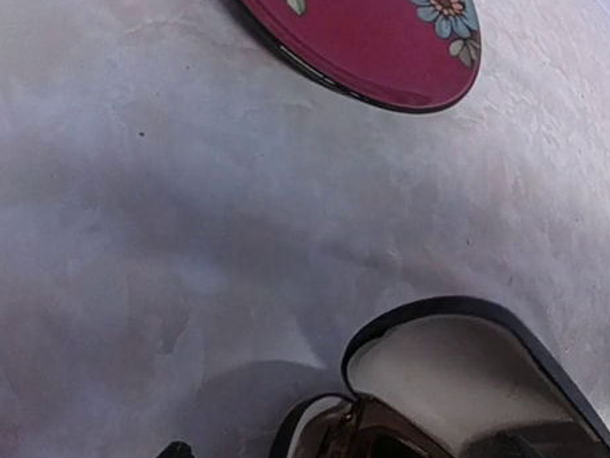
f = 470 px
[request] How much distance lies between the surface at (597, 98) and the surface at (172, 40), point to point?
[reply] about 15.1 inches
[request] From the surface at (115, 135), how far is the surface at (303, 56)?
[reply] about 2.7 inches
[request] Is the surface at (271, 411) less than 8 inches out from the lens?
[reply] yep
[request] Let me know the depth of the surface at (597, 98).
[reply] about 14.4 inches
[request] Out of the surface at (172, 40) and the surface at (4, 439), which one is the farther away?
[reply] the surface at (172, 40)
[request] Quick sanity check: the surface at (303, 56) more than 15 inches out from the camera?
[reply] nope
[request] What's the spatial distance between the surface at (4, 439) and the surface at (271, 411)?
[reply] about 3.2 inches
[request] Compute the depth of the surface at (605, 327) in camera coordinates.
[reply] about 11.1 inches
